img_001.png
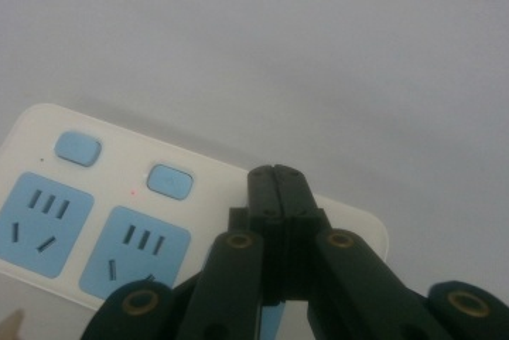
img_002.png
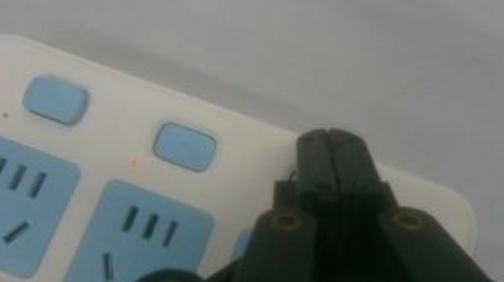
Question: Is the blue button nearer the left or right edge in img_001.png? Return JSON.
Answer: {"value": "left"}

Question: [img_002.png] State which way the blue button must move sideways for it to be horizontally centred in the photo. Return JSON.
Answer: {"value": "right"}

